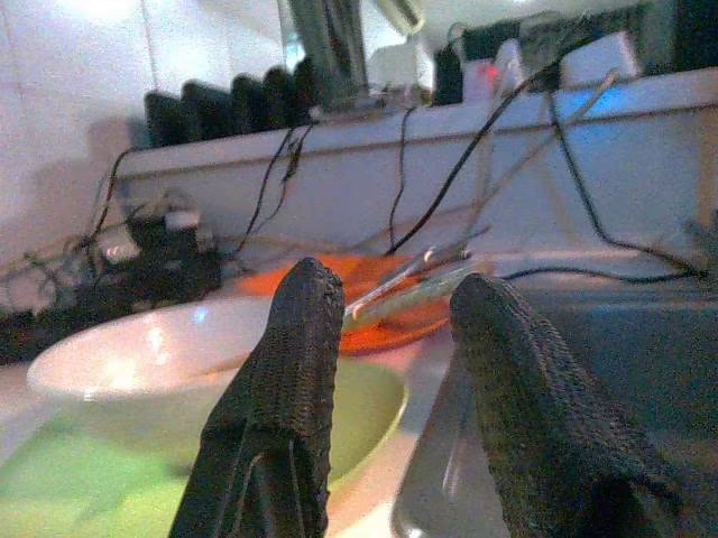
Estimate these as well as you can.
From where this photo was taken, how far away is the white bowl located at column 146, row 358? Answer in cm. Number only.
28

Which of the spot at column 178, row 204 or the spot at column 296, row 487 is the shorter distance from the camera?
spot at column 296, row 487

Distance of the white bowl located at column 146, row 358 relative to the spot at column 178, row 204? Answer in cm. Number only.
51

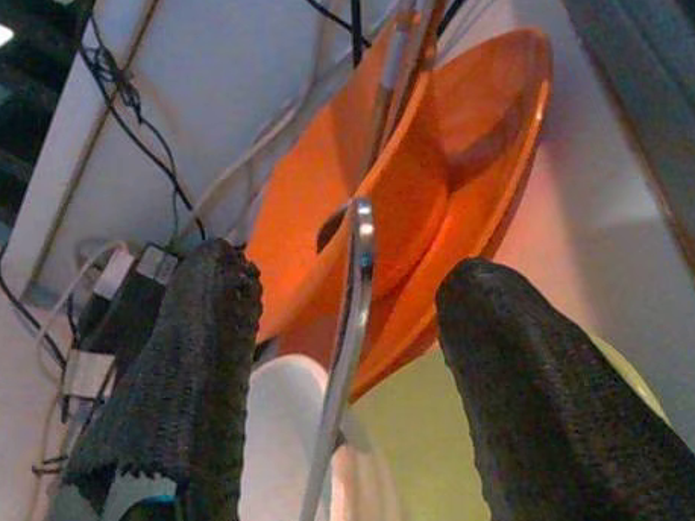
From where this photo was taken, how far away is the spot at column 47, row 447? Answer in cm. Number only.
63

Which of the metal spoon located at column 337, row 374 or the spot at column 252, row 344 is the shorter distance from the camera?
spot at column 252, row 344

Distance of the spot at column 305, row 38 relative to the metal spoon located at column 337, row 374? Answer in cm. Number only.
37

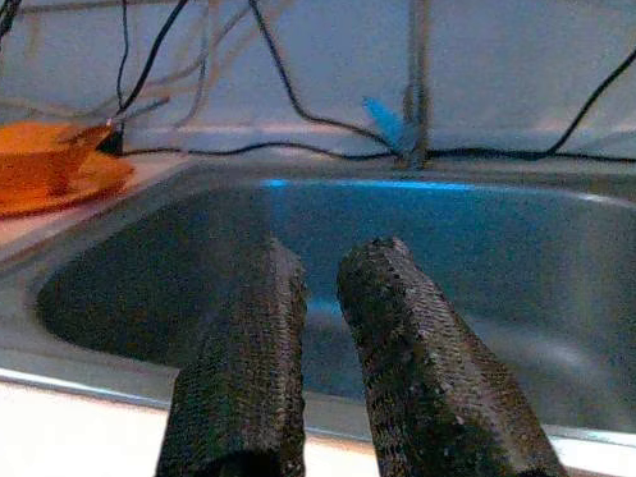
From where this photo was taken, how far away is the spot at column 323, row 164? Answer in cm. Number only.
57

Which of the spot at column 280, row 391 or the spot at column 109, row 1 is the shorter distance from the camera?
spot at column 280, row 391

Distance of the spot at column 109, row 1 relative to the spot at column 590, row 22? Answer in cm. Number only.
54

